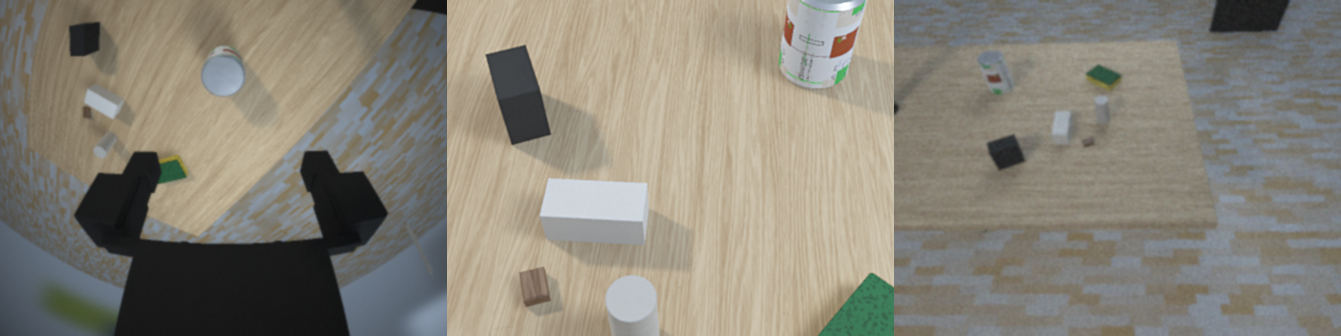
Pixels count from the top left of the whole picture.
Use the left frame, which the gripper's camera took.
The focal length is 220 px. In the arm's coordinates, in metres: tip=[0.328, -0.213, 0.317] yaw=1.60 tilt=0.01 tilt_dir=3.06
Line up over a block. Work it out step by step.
Block: at (103, 100)
Where the gripper would land: (230, 66)
Offset right in the image ≈ -0.288 m
Offset up in the image ≈ -0.075 m
Image right, in the arm's axes = (cos(yaw), sin(yaw)) = (cos(1.60), sin(1.60)) = (-0.029, 1.000)
Image up, in the arm's axes = (-sin(yaw), cos(yaw)) = (-1.000, -0.029)
Move = offset right × image right + offset up × image up = -0.288 × (-0.029, 1.000) + (-0.075) × (-1.000, -0.029) = (0.083, -0.286) m
New position = tip + move = (0.328, -0.213) + (0.083, -0.286) = (0.411, -0.499) m
Distance to move = √(0.083² + (-0.286)²) = 0.298 m
Already lined up (within 0.02 m)? 0.298 ≥ 0.02, so no
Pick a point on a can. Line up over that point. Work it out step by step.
Can: at (223, 71)
Where the gripper would land: (230, 66)
Offset right in the image ≈ -0.010 m
Offset up in the image ≈ -0.009 m
Image right, in the arm's axes = (cos(yaw), sin(yaw)) = (cos(1.60), sin(1.60)) = (-0.029, 1.000)
Image up, in the arm's axes = (-sin(yaw), cos(yaw)) = (-1.000, -0.029)
Move = offset right × image right + offset up × image up = -0.010 × (-0.029, 1.000) + (-0.009) × (-1.000, -0.029) = (0.009, -0.010) m
New position = tip + move = (0.328, -0.213) + (0.009, -0.010) = (0.337, -0.223) m
Distance to move = √(0.009² + (-0.010)²) = 0.013 m
Already lined up (within 0.02 m)? 0.013 < 0.02, so yes
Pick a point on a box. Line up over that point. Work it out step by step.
Box: at (84, 38)
Where the gripper would land: (230, 66)
Offset right in the image ≈ -0.289 m
Offset up in the image ≈ 0.074 m
Image right, in the arm's axes = (cos(yaw), sin(yaw)) = (cos(1.60), sin(1.60)) = (-0.029, 1.000)
Image up, in the arm's axes = (-sin(yaw), cos(yaw)) = (-1.000, -0.029)
Move = offset right × image right + offset up × image up = -0.289 × (-0.029, 1.000) + 0.074 × (-1.000, -0.029) = (-0.066, -0.291) m
New position = tip + move = (0.328, -0.213) + (-0.066, -0.291) = (0.262, -0.504) m
Distance to move = √((-0.066)² + (-0.291)²) = 0.298 m
Already lined up (within 0.02 m)? 0.298 ≥ 0.02, so no
